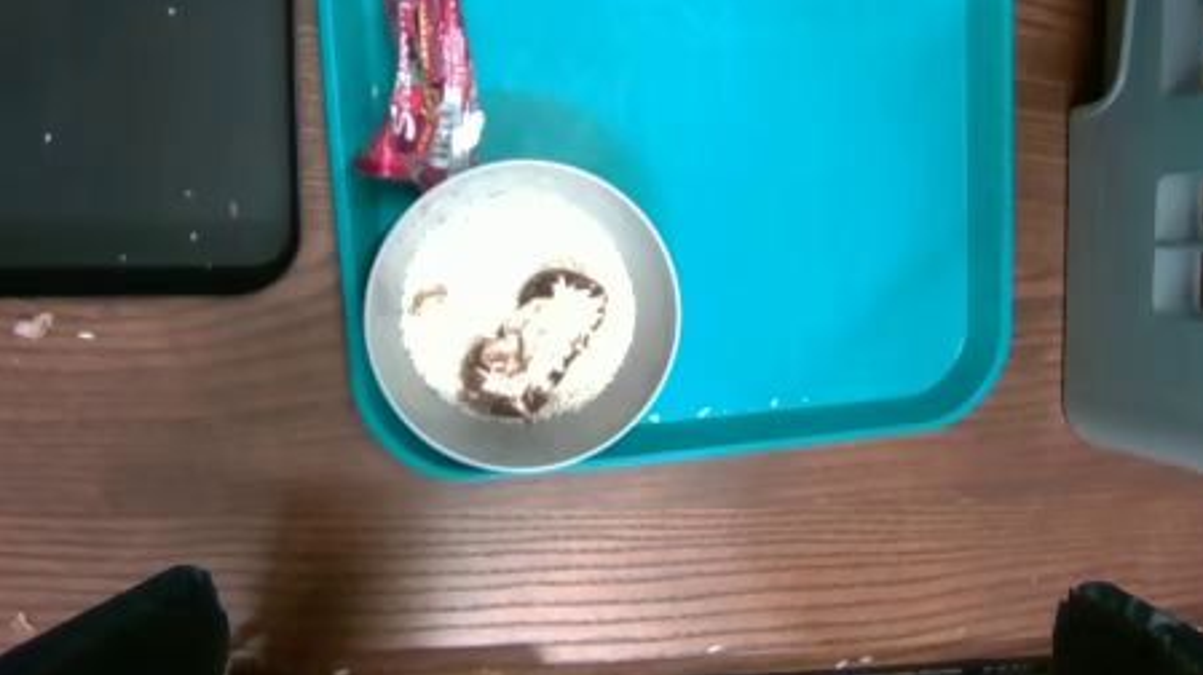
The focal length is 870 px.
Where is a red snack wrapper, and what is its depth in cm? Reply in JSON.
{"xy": [421, 145], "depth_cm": 32.8}
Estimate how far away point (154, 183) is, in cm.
33.9
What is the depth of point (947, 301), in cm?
42.2
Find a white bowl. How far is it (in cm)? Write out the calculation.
Location: (494, 443)
Edges: (365, 316), (679, 316)
Span in pixels = 679 - 365 = 314 px
Real span ~ 12.3 cm
Depth = focal length * real span / span in pixels = 870 * 12.3 / 314 = 34.1 cm
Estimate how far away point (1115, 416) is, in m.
0.416
